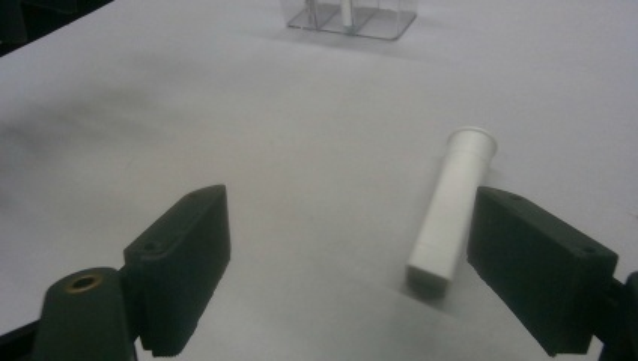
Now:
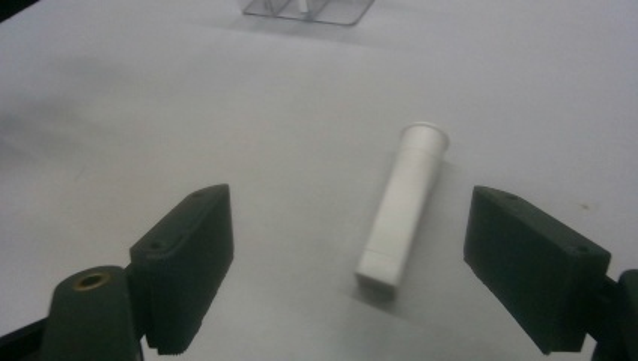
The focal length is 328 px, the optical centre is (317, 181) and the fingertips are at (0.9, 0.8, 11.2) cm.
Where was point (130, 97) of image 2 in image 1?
[180, 95]
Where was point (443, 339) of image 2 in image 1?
[495, 338]
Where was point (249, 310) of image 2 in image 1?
[293, 301]
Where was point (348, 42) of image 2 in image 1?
[390, 55]
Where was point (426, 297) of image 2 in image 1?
[477, 295]
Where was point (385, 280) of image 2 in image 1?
[439, 273]
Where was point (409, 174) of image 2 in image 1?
[459, 174]
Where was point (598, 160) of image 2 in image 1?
out of view
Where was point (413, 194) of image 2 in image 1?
[463, 194]
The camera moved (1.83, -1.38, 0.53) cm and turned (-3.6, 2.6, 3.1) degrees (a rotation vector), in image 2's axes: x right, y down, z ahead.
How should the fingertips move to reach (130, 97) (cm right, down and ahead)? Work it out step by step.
Same point in image 1: (180, 95)
Lens distortion: small
Without the rotation = (180, 95) rotated by (3.6, -2.6, -3.1) degrees = (154, 79)
Disparity in x = 154 − 130 = 24 px
Pixels from centre = 154 − 317 = -163 px
Depth = (focal length × move right − pixels from centre × move ahead) ÷ disparity = (328 × 1.83 − (-163) × 0.53) ÷ 24 = (600.24 − (-86.39)) ÷ 24 = 686.63 ÷ 24 = 28.6 cm
Right of the camera ≈ -16.5 cm
Down from the camera ≈ -7.5 cm
Offset = (right, down, depth) − fingertips = (-16.5, -7.5, 28.6) − (0.9, 0.8, 11.2) = (-17.4, -8.3, 17.4) cm
Between the fingers? no
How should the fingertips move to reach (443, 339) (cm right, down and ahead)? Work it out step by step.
Same point in image 1: (495, 338)
Lens distortion: small
Without the rotation = (495, 338) rotated by (3.6, -2.6, -3.1) degrees = (479, 301)
Disparity in y = 301 − 339 = -38 px
Pixels from centre = 301 − 181 = 120 px
Depth = (focal length × move down − pixels from centre × move ahead) ÷ disparity = (328 × (-1.38) − 120 × 0.53) ÷ (-38) = (-452.64 − 63.6) ÷ (-38) = -516.24 ÷ (-38) = 13.6 cm
Right of the camera = (x − centre x) × depth ÷ focal length = (443 − 317) × 13.6 ÷ 328 = 5.2 cm
Down from the camera = (y − centre y) × depth ÷ focal length = (339 − 181) × 13.6 ÷ 328 = 6.6 cm
Offset = (right, down, depth) − fingertips = (5.2, 6.6, 13.6) − (0.9, 0.8, 11.2) = (4.3, 5.8, 2.4) cm
Between the fingers? no
